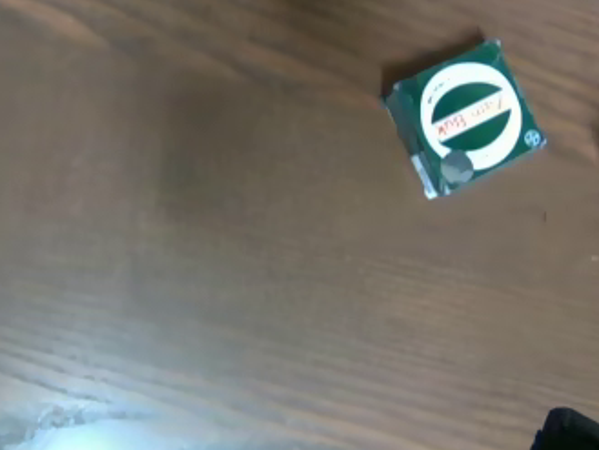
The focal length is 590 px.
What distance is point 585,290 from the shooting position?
0.35 m

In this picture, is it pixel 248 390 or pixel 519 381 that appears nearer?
pixel 248 390

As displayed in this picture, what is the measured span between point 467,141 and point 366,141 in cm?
5.2

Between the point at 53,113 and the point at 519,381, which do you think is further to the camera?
the point at 519,381

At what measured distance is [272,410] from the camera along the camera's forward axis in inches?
12.12

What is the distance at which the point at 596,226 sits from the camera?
352 millimetres

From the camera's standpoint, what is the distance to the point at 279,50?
12.74 inches

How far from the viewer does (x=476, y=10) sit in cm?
34.9

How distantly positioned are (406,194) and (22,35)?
22.1 cm

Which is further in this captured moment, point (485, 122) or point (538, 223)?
point (538, 223)

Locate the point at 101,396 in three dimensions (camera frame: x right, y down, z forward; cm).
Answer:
(-10.1, 8.7, 29.1)

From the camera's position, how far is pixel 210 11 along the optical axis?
31.8 centimetres

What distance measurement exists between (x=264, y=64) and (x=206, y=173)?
0.223 ft

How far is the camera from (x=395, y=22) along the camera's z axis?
1.110ft

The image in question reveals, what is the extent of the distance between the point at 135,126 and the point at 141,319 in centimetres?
10.1

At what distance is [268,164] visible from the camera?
31.8 centimetres

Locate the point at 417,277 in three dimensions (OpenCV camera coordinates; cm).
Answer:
(6.4, 2.9, 32.9)
